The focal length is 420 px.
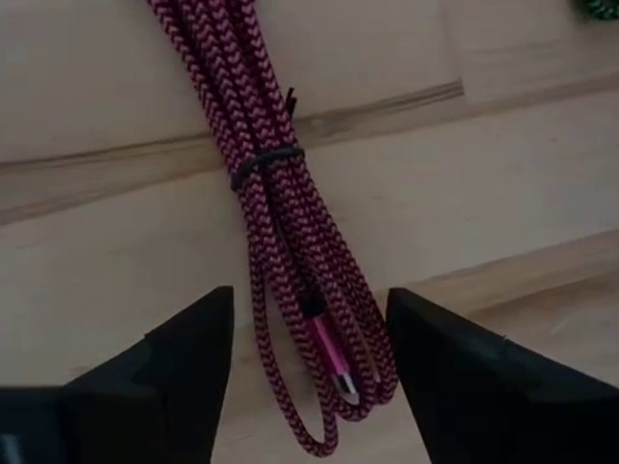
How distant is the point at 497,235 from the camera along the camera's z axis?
0.424 feet

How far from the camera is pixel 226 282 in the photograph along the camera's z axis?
0.379 feet

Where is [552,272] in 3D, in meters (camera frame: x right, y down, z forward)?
(0.075, 0.013, 0.135)

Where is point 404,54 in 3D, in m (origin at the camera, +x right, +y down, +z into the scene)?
(0.026, -0.049, 0.117)

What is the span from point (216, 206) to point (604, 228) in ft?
0.393

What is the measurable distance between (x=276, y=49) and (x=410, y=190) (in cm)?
5.4

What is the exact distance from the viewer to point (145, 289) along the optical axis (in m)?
0.111

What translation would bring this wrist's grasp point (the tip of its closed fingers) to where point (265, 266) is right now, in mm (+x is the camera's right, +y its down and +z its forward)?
(-13, -11, 0)

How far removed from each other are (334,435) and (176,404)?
0.242 feet

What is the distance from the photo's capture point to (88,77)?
0.336ft

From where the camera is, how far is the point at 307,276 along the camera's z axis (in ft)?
0.366

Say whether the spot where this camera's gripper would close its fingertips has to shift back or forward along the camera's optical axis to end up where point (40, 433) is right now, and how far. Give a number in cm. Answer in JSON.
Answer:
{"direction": "back", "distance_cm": 7.7}

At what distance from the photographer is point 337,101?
0.115 meters

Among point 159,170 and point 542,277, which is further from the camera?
point 542,277

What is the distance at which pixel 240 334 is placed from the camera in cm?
11.8

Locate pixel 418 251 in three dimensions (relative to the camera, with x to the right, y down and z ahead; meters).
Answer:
(0.032, 0.006, 0.125)

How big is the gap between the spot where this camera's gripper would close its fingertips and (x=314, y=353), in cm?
1.3

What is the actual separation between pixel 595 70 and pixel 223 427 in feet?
0.497

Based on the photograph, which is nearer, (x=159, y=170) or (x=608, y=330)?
(x=159, y=170)

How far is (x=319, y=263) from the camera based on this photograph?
109 mm

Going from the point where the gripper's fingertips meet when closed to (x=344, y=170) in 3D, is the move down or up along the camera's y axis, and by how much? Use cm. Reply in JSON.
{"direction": "up", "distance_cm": 3.7}

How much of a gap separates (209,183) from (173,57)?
0.111 feet

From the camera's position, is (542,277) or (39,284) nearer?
(39,284)

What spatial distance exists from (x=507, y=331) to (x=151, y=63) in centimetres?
13.0

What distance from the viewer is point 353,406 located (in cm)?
11.6
